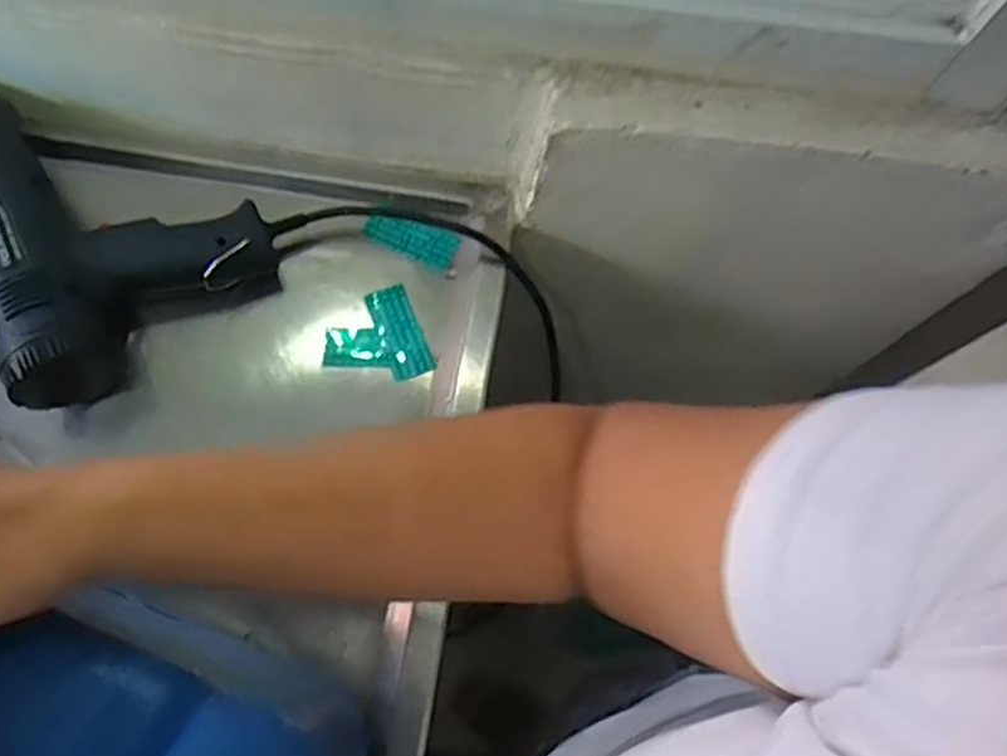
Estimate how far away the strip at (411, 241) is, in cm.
54.1
